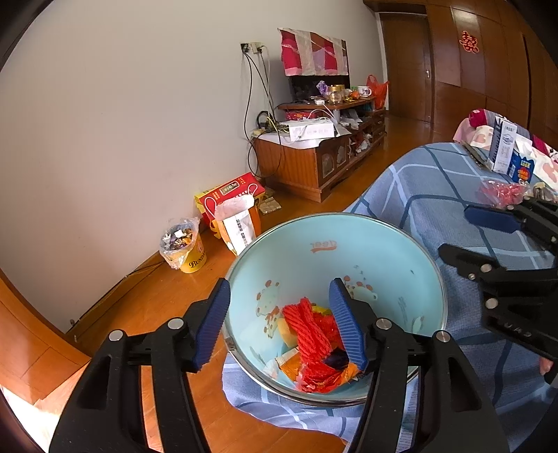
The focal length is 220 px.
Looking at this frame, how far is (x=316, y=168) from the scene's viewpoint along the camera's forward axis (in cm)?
118.8

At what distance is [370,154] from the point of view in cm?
183.3

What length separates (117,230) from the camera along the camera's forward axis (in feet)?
2.921

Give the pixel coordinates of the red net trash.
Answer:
(309,326)

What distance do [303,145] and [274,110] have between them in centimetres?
51.5

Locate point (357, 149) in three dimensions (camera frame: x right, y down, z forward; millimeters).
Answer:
(639, -652, 1589)

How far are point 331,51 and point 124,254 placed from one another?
2117 millimetres

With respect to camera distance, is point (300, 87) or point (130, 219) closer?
point (130, 219)

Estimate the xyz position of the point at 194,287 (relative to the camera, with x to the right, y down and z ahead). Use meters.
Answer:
(-0.417, 0.283, 0.969)

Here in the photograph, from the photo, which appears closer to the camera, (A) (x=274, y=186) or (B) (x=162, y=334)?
(B) (x=162, y=334)

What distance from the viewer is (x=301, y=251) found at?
29.6cm

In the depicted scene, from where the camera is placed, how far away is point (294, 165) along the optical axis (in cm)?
126.6

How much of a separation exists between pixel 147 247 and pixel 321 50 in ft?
6.097

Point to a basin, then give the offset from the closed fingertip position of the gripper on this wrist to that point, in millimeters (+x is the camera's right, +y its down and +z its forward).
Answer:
[349, 230], offset (92, -33, 144)

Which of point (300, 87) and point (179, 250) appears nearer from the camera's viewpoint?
point (179, 250)

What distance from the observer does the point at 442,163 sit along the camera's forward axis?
0.324 m

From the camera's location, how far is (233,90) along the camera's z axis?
1106 millimetres

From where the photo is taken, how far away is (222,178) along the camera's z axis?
1.302m

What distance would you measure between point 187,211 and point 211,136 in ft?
1.524
